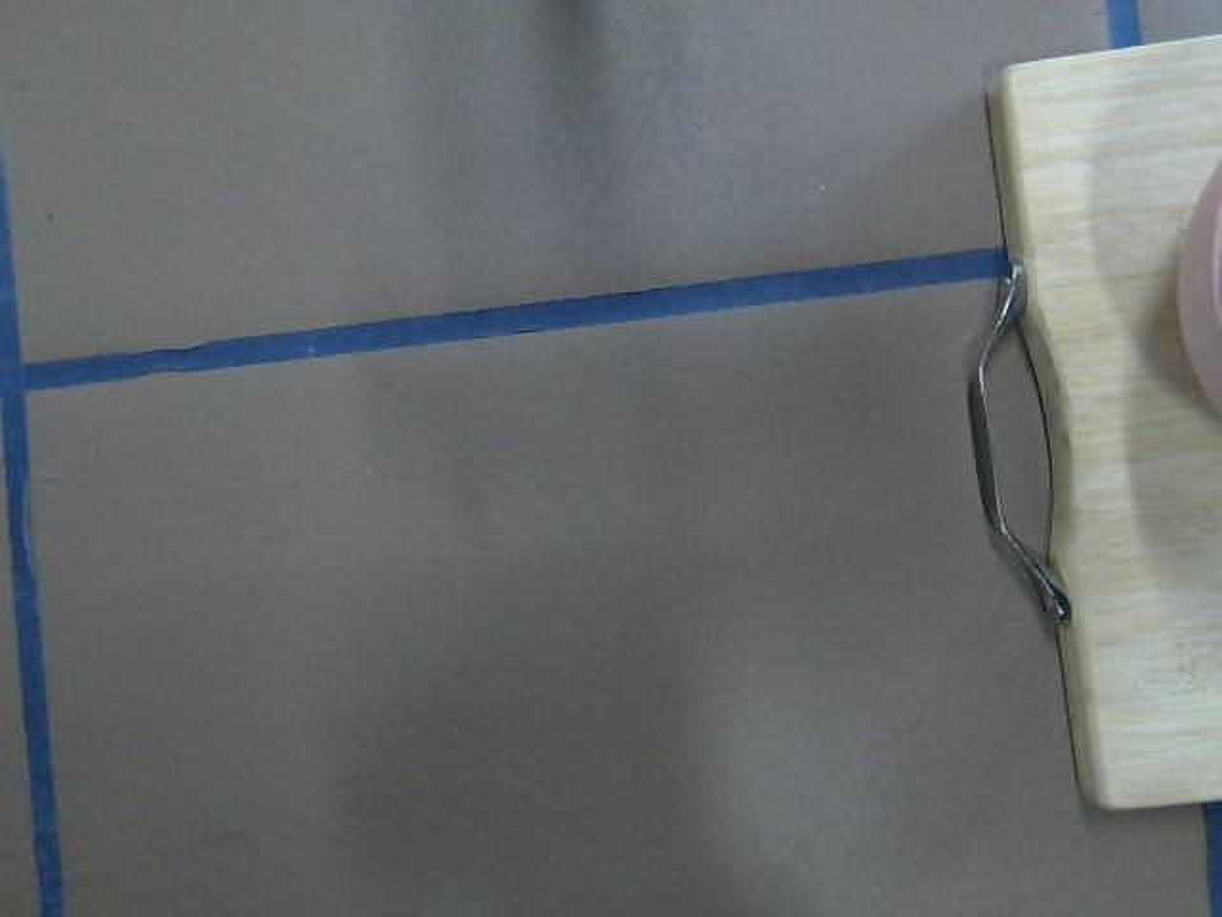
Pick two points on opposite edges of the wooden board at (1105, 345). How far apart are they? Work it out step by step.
Physical span ≈ 23.9 cm
Edges: (1105, 52), (1105, 805)
Apparent span = 805 - 52 = 753 px
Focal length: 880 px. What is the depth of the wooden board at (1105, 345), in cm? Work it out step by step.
Distance = focal length * physical span / apparent span = 880 * 23.9 / 753 = 27.9 cm
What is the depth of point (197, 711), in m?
0.315
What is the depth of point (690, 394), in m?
0.304
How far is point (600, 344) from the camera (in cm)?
30.6
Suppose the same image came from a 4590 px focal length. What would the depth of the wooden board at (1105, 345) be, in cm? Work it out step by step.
Distance = focal length * physical span / apparent span = 4590 * 23.9 / 753 = 145.7 cm
